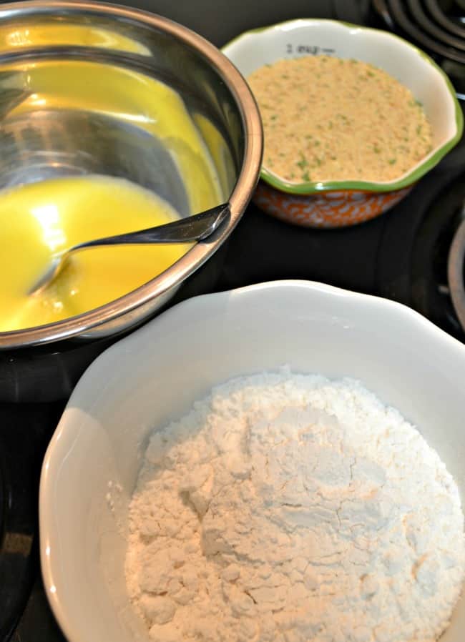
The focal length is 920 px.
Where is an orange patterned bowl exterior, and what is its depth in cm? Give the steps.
Pixel: (325, 205)
Edges: (255, 204), (405, 195)
Size in the image = sqrt((405 - 255)**2 + (204 - 195)**2) = 150 px
Actual size ~ 9.1 cm
Distance = focal length * actual size / size in the image = 920 * 9.1 / 150 = 55.8 cm
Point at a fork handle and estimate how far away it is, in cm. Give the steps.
Pixel: (170, 230)
Edges: (73, 249), (227, 216)
Size in the image = sqrt((227 - 73)**2 + (249 - 216)**2) = 157 px
Actual size ~ 8.1 cm
Distance = focal length * actual size / size in the image = 920 * 8.1 / 157 = 47.5 cm
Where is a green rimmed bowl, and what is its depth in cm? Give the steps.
Pixel: (366, 51)
Edges: (334, 21), (364, 220)
Size in the image = sqrt((364 - 334)**2 + (220 - 21)**2) = 201 px
Actual size ~ 13.3 cm
Distance = focal length * actual size / size in the image = 920 * 13.3 / 201 = 60.9 cm
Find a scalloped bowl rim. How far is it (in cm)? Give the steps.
Pixel: (356, 185)
Edges: (247, 31), (425, 172)
Size in the image = sqrt((425 - 247)**2 + (172 - 31)**2) = 227 px
Actual size ~ 13.5 cm
Distance = focal length * actual size / size in the image = 920 * 13.5 / 227 = 54.7 cm
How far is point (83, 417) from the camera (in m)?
0.450
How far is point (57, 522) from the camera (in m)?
0.425
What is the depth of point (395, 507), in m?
0.469
